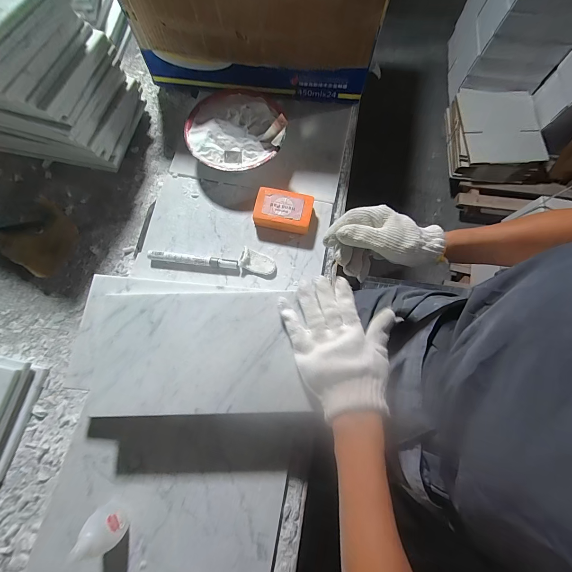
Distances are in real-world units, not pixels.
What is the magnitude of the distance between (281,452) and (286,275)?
0.850ft

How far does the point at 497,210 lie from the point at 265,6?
1382 mm

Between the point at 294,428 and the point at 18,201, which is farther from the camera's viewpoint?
the point at 18,201

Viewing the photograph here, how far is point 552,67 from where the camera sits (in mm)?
1220

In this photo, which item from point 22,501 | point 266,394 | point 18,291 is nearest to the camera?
point 266,394

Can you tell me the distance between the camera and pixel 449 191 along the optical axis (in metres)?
1.39

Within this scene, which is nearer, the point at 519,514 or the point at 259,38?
the point at 519,514

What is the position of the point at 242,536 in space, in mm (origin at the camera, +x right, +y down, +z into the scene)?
(-56, 324, 362)

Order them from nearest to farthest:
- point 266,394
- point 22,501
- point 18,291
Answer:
point 266,394 → point 22,501 → point 18,291

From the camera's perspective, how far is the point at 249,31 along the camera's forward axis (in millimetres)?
440

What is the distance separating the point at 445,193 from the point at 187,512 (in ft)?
5.16

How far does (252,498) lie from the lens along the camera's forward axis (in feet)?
1.23

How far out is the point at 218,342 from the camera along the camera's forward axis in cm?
36.1

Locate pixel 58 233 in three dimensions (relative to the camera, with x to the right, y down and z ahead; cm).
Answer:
(-39.6, -9.2, 48.6)

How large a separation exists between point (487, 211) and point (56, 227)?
1653 mm

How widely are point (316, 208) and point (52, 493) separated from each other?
0.57 m

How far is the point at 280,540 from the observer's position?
0.37m

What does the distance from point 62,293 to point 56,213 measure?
0.15 metres

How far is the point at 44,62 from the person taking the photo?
14.24 inches

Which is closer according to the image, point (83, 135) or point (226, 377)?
point (226, 377)

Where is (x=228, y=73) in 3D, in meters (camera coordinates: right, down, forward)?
(-0.106, -0.394, 0.517)

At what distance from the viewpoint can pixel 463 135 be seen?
1269 mm

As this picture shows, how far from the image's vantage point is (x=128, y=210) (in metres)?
0.50
